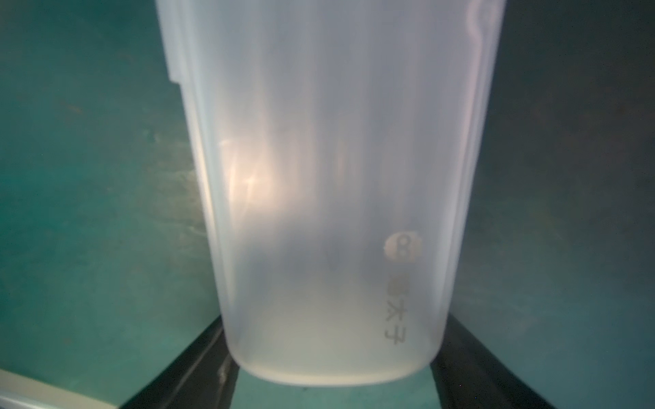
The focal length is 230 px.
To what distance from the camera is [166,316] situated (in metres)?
0.093

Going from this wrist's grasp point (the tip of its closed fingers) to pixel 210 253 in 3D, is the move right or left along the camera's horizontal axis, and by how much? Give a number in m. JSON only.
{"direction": "left", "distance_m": 0.044}

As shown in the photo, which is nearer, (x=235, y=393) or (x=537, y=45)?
(x=537, y=45)

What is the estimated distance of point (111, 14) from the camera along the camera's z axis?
63 mm

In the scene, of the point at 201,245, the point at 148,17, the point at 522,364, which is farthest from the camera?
the point at 522,364

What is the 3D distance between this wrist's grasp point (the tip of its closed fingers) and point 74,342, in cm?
10.6

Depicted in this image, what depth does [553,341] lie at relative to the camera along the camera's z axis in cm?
10.4

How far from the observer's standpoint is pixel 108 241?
0.082 metres

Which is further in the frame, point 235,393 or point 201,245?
point 235,393

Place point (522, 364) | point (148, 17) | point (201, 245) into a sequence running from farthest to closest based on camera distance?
1. point (522, 364)
2. point (201, 245)
3. point (148, 17)

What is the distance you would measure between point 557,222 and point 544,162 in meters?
0.025

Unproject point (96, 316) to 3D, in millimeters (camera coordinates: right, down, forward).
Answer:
(-92, 45, 92)

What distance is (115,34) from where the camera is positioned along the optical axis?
64 millimetres

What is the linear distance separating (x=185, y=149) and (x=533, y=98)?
113mm

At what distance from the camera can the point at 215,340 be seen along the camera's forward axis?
0.268ft

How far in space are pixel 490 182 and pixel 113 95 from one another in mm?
125

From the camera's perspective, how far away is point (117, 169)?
7.5 cm

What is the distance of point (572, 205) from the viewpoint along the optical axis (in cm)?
8.5

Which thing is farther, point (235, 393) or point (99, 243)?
point (235, 393)

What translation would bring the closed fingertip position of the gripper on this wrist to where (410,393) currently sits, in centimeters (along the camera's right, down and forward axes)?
(4.0, 3.8, 1.6)

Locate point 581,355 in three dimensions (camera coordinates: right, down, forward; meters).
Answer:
(0.119, 0.070, 0.107)

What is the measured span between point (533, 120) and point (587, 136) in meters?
0.021

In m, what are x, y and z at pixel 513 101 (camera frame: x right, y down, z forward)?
(0.060, -0.029, 0.074)

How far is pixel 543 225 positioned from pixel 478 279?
0.030 meters

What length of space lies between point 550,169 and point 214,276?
128 mm

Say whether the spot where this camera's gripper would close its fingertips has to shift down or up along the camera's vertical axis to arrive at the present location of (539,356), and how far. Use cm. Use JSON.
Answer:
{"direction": "down", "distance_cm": 1.9}

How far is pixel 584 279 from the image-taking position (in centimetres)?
9.5
